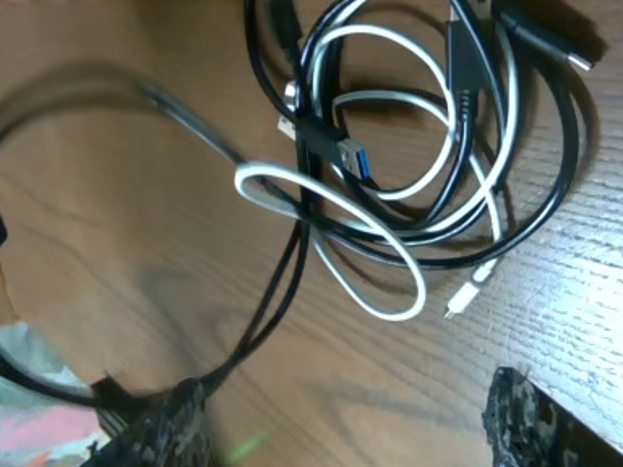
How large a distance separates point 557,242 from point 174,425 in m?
0.143

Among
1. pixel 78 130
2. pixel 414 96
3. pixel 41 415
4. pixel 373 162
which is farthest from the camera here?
pixel 41 415

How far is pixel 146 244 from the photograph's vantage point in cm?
41.2

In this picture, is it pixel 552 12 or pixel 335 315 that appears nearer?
pixel 552 12

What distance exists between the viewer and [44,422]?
957mm

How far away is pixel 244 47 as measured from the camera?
0.260m

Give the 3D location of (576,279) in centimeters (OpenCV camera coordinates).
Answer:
(8.9, 1.6, 17.3)

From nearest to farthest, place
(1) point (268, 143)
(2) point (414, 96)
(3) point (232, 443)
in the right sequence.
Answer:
(2) point (414, 96) < (1) point (268, 143) < (3) point (232, 443)

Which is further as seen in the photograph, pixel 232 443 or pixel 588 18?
pixel 232 443

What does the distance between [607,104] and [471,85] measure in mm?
40

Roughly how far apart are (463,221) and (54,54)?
0.382 metres

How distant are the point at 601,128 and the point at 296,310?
0.614ft

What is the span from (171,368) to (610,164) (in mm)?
390

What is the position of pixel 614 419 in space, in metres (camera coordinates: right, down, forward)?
(0.106, 0.065, 0.178)

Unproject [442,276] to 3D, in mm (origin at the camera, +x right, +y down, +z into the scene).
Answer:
(54, 18, 214)

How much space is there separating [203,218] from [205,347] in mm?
110

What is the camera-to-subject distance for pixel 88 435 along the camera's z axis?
102.7 centimetres

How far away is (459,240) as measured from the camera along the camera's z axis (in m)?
0.202

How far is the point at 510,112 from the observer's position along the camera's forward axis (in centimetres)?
16.4

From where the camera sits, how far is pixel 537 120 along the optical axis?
166mm

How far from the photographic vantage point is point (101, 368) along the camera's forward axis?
0.609 metres

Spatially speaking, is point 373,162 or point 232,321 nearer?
point 373,162

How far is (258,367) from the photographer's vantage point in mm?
346
